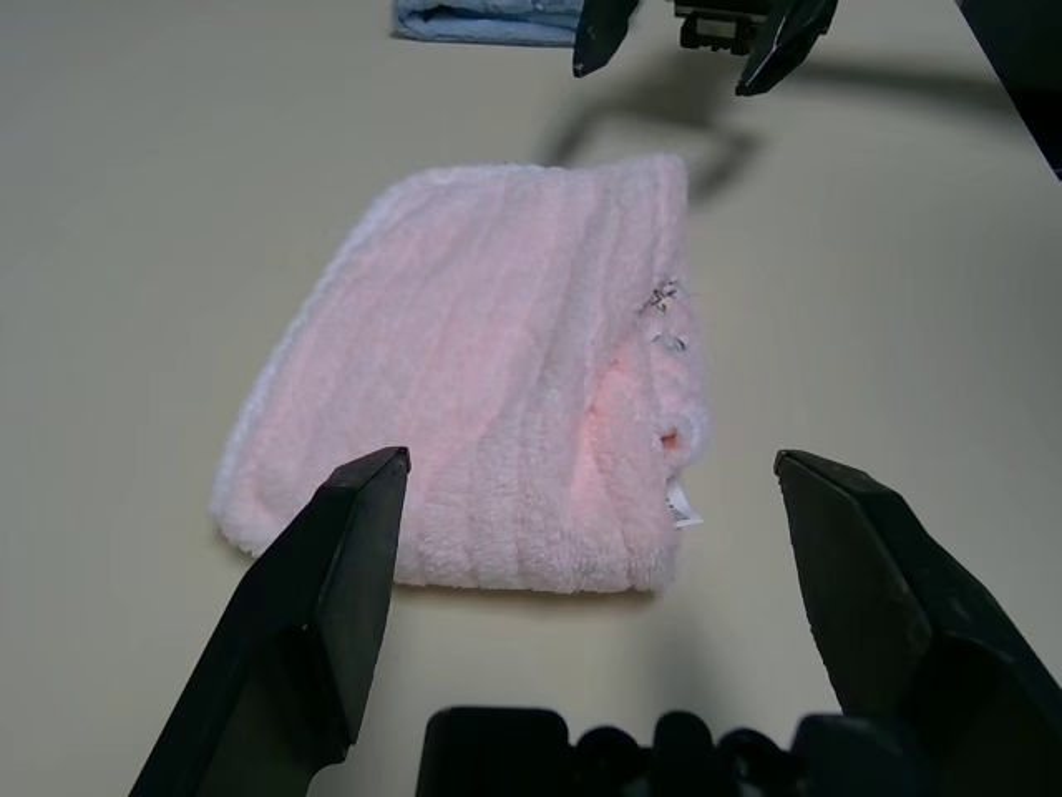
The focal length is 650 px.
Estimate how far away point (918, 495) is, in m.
0.20
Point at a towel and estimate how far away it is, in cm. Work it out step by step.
Location: (500, 327)
Edge pixels: (253, 386), (700, 371)
Span in the image = √((700 − 253)² + (386 − 371)²) = 447 px
Real span ≈ 14.9 cm
Depth = focal length × real span ÷ span in the image = 650 × 14.9 ÷ 447 = 21.7 cm
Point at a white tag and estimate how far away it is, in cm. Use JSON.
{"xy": [687, 518], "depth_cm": 19.9}
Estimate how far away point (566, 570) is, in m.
0.17
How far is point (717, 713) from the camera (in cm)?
16.1
